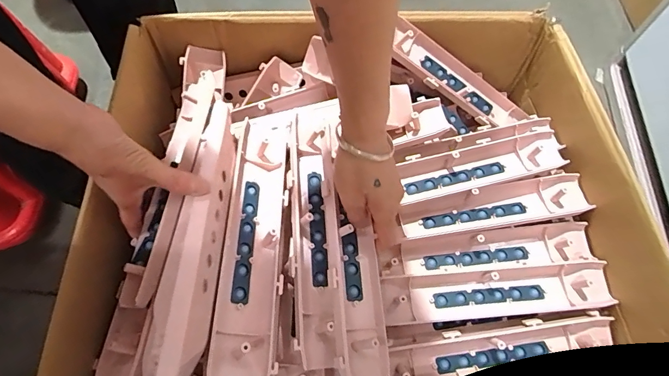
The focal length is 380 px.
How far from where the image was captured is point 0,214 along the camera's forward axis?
579 millimetres

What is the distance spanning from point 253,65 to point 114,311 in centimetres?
34.4

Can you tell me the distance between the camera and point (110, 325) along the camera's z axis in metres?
0.38

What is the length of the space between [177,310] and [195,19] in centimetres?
36.7

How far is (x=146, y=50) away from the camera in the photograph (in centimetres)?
48.1

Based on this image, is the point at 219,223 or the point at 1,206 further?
the point at 1,206

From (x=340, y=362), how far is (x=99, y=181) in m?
0.26

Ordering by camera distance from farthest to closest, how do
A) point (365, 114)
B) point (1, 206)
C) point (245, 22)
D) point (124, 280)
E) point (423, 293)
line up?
point (1, 206) → point (245, 22) → point (423, 293) → point (124, 280) → point (365, 114)

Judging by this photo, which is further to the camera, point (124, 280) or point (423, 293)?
point (423, 293)

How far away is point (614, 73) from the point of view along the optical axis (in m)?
0.82

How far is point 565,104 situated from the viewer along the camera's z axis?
0.51 meters

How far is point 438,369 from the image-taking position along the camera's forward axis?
1.382ft

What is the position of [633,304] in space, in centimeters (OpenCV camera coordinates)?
(31.7, 12.4, 40.7)

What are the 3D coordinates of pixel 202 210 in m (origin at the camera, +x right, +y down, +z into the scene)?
(-0.113, 0.019, 0.330)

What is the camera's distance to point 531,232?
1.562 feet

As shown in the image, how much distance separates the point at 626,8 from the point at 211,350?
117.3 cm

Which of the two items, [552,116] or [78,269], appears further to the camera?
[552,116]

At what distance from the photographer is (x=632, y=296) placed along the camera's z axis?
406 millimetres

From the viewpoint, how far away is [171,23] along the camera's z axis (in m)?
0.48

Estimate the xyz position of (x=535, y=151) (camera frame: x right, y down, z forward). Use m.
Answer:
(0.248, -0.045, 0.475)

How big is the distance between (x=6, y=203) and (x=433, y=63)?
0.66 m

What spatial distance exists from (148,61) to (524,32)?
0.51 m

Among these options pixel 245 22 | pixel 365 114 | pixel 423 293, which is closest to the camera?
pixel 365 114
